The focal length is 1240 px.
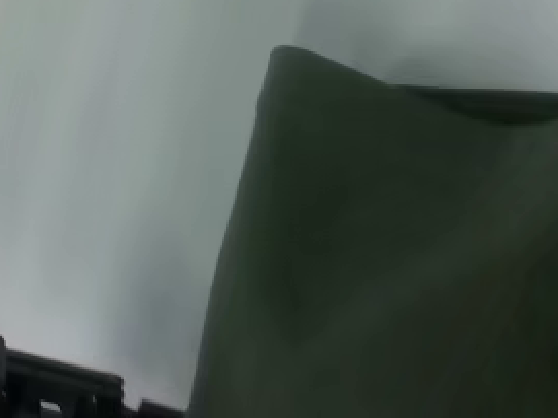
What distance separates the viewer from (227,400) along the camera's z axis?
1.124ft

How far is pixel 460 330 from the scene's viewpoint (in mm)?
315

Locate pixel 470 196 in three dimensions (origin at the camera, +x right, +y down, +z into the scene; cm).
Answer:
(5.0, -0.3, 33.2)

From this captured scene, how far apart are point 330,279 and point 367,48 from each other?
78mm

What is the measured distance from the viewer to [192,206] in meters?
0.416

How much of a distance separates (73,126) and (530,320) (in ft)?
0.711

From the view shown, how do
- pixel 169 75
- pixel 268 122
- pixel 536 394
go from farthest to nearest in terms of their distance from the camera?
pixel 169 75 → pixel 268 122 → pixel 536 394

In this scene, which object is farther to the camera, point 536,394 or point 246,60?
point 246,60

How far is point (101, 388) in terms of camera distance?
1.210 ft

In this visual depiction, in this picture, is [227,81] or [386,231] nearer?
[386,231]

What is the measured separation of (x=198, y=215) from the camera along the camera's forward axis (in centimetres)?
41.4

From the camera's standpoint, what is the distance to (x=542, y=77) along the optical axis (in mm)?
341

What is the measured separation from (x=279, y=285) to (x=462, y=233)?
0.054 metres

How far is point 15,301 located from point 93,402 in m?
0.111

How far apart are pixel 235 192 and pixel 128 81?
0.239ft

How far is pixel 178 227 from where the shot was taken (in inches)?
16.49

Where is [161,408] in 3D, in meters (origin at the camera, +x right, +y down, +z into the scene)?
(-0.035, 0.059, 0.372)

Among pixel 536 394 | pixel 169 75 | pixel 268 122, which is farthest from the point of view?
pixel 169 75

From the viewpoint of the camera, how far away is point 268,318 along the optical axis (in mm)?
345

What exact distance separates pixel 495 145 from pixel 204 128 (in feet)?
0.391

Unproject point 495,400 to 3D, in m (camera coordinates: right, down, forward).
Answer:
(0.052, 0.046, 0.306)

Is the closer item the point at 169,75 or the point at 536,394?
the point at 536,394

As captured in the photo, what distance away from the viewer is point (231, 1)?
1.386ft
